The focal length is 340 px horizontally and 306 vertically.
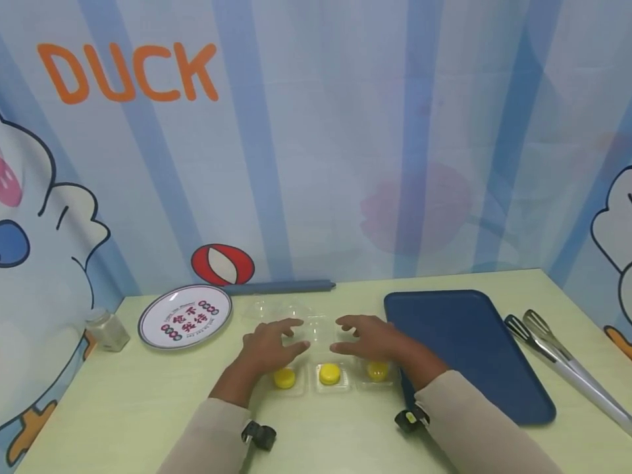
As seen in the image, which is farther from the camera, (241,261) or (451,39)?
(241,261)

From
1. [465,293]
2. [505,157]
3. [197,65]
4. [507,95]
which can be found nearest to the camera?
[197,65]

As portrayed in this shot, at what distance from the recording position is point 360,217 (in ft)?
2.309

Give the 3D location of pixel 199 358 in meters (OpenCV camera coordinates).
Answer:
(-0.227, 0.261, 0.657)

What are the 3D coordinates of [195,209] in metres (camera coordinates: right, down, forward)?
(-0.241, -0.061, 0.674)

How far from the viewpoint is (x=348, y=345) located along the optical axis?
0.566 metres

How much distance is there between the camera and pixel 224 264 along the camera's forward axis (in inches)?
29.96

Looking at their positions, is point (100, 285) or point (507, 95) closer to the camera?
point (507, 95)

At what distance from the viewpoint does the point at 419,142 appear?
0.623 m

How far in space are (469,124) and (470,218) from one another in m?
0.222

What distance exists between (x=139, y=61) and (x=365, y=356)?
61.5 centimetres

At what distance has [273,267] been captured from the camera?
2.537 feet

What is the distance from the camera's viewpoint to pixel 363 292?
0.768m

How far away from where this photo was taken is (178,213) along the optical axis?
2.237ft

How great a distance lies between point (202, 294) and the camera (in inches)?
30.69

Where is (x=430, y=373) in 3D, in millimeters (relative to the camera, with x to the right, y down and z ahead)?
(159, 210, 477)

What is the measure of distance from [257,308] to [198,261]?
0.586ft

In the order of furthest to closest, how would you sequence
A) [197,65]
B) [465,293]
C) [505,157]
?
[465,293] → [505,157] → [197,65]

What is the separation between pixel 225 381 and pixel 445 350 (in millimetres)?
388

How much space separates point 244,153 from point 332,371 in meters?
0.454

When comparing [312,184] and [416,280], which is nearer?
[312,184]

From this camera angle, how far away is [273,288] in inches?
31.04

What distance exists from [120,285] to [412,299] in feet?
2.164
